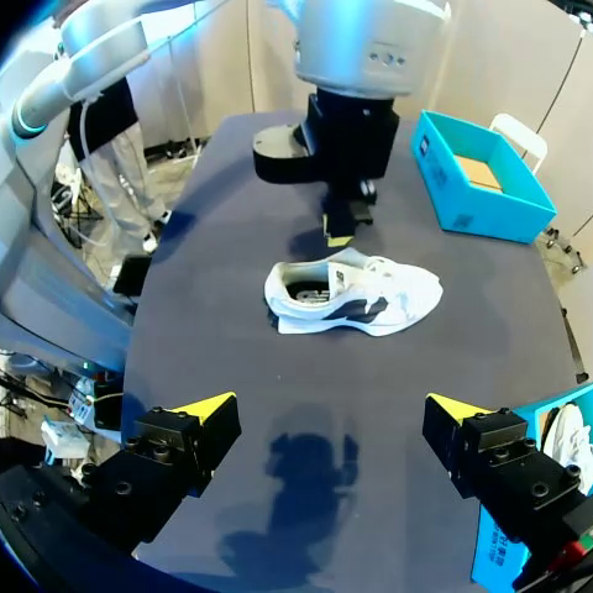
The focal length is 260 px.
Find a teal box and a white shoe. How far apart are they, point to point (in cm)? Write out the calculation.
Teal box: pixel (514, 213), depth ≈ 46.2 cm
White shoe: pixel (373, 295), depth ≈ 36.2 cm
Difference across the image ≈ 40.8 cm
Depth difference = 46.2 − 36.2 = 10.0 cm
Total distance = √(difference across the image² + depth difference²) = √(40.8² + 10.0²) = 42.0 cm
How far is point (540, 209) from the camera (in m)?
0.44
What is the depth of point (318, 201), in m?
0.55
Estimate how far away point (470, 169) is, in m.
0.67
